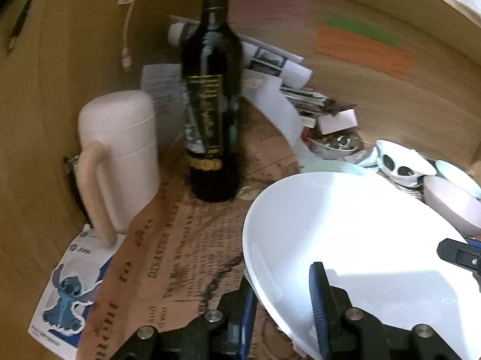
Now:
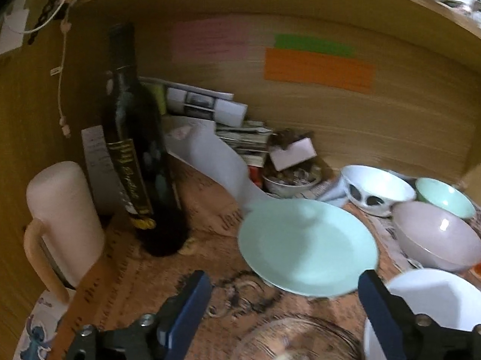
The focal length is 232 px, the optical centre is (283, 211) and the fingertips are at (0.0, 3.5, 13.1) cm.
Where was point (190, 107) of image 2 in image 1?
[258, 63]
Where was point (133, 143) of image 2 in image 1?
[221, 79]
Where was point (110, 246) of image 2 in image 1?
[163, 187]
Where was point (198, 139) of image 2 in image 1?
[267, 92]
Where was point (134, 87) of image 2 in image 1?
[223, 28]
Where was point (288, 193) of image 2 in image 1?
[331, 155]
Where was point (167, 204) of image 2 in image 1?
[234, 148]
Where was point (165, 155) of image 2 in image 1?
[241, 100]
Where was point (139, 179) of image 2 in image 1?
[217, 116]
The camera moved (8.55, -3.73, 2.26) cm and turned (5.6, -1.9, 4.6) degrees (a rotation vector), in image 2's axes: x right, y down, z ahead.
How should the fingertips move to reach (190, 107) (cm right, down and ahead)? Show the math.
Same point in image 1: (258, 63)
Lens distortion: too large to triangulate
Depth ≈ 27.1 cm
Right of the camera ≈ -12.5 cm
Down from the camera ≈ -13.9 cm
Offset = (right, down, depth) − fingertips = (-12.5, -13.9, 27.1) − (0.0, 3.5, 13.1) = (-12.5, -17.4, 14.0) cm
Between the fingers? no
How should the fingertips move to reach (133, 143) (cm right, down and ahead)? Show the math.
Same point in image 1: (221, 79)
Lens distortion: too large to triangulate
Depth ≈ 19.3 cm
Right of the camera ≈ -15.3 cm
Down from the camera ≈ -6.9 cm
Offset = (right, down, depth) − fingertips = (-15.3, -6.9, 19.3) − (0.0, 3.5, 13.1) = (-15.3, -10.4, 6.2) cm
Between the fingers? no
